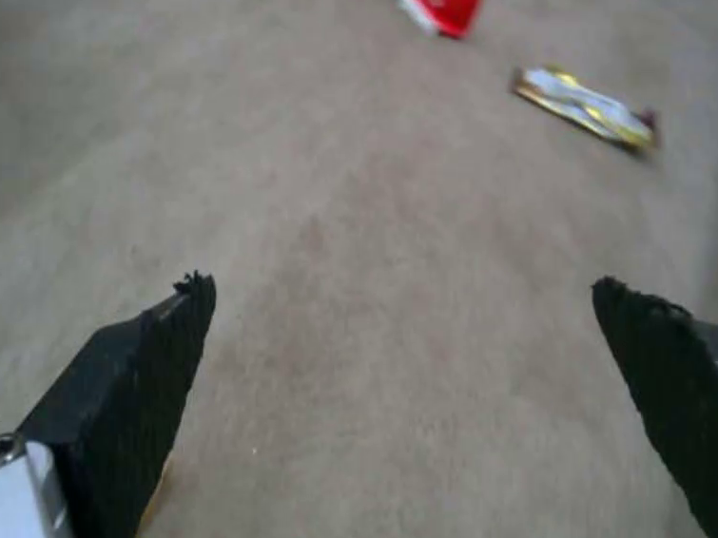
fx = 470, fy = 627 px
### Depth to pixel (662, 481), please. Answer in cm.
39.6 centimeters

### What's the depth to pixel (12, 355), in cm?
36.5 centimeters

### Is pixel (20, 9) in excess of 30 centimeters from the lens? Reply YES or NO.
YES

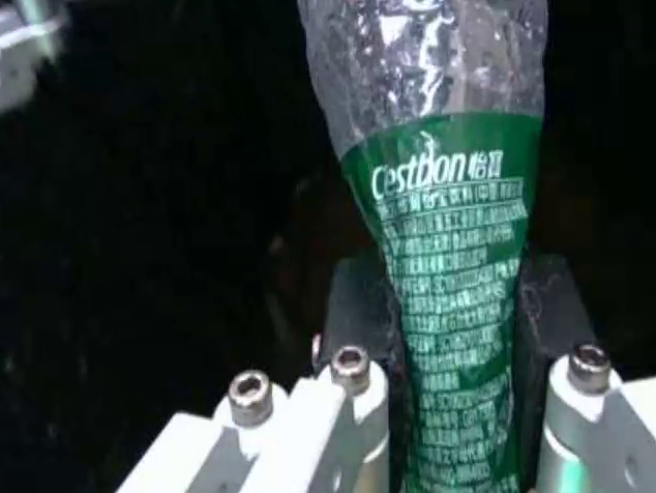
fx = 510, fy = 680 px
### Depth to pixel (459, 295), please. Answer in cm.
9.5 centimeters

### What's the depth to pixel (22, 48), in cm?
15.2 centimeters

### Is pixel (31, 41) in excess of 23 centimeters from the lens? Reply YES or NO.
NO

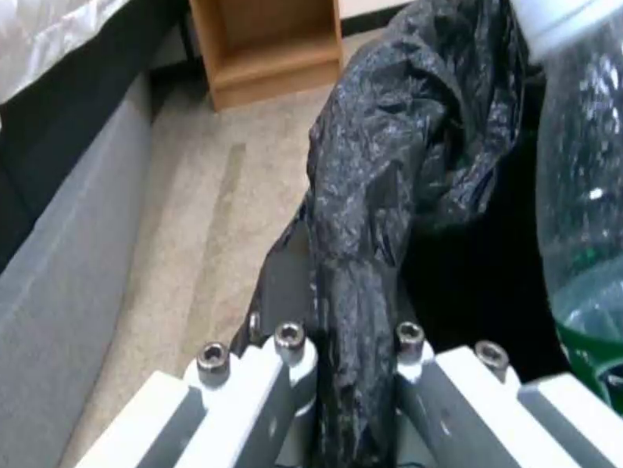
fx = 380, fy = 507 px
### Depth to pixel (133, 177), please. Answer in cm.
80.0 centimeters

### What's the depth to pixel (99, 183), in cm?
62.5 centimeters

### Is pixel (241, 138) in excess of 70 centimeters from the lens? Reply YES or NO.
YES

